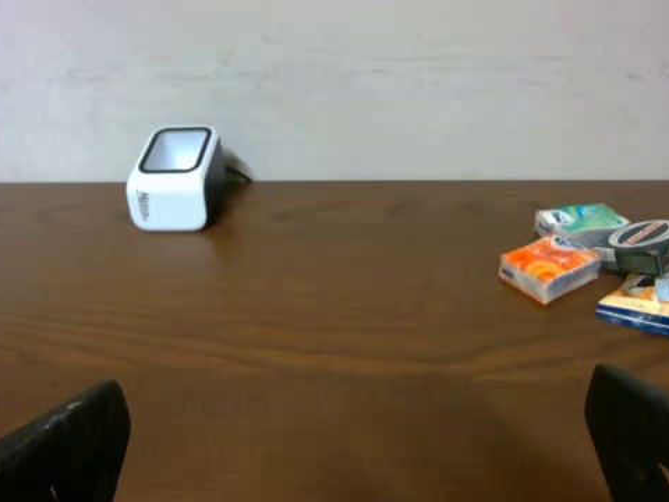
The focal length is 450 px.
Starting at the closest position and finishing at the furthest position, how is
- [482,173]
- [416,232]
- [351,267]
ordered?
[351,267] < [416,232] < [482,173]

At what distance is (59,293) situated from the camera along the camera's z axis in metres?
0.43

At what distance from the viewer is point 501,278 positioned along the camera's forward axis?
1.332 ft

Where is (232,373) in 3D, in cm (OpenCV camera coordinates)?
(-7.4, 8.9, 33.2)

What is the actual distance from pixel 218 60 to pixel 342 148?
0.607ft

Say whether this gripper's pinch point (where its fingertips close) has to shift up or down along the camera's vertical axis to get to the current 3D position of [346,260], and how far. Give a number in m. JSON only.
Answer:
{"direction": "up", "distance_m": 0.025}

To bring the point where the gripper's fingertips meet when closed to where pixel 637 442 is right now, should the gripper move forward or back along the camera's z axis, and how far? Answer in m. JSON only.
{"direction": "back", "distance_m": 0.018}

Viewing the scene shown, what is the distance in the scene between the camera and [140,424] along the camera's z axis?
11.69 inches

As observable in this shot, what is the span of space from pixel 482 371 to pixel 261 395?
0.16 meters

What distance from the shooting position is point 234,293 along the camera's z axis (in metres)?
0.41

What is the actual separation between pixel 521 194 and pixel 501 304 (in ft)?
0.76

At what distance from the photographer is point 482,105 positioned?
550 millimetres

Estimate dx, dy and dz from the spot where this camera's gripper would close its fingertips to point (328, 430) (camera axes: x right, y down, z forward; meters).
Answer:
(-0.006, 0.078, 0.189)

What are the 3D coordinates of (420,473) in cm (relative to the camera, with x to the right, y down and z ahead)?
(4.9, 12.7, 25.6)

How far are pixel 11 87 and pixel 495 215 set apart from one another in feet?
2.09

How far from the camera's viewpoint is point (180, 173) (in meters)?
0.49

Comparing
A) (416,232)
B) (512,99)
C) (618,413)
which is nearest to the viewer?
(618,413)

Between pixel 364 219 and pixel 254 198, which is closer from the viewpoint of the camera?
pixel 364 219

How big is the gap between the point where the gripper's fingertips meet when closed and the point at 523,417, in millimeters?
232

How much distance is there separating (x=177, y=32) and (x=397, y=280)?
0.40 meters

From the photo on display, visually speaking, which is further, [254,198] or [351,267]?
[254,198]

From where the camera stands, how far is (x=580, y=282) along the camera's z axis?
1.256 ft

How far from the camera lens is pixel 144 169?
505 mm

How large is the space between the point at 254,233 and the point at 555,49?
15.91 inches

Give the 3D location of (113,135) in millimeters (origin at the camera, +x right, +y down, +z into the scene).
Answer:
(-300, -156, 617)

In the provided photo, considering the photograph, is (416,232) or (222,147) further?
(222,147)

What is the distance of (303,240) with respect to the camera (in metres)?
0.49
